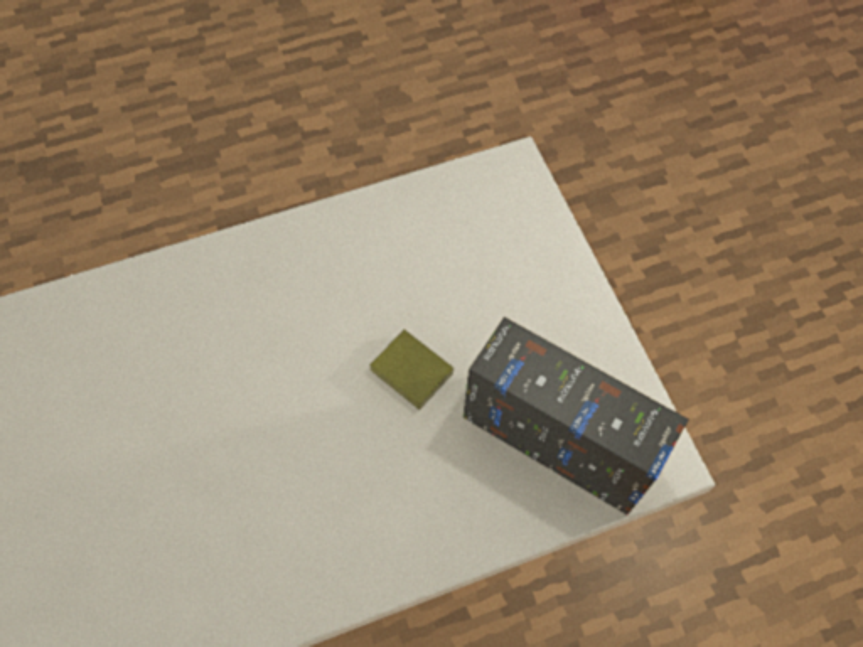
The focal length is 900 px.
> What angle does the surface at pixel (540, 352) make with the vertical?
90°.
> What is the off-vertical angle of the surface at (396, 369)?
89°.
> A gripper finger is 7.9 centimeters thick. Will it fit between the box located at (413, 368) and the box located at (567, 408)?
Nope.
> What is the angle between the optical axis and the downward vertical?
26°.
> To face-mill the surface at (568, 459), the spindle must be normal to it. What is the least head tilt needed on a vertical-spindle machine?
90°.
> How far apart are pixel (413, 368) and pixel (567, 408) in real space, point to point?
21.4 centimeters.
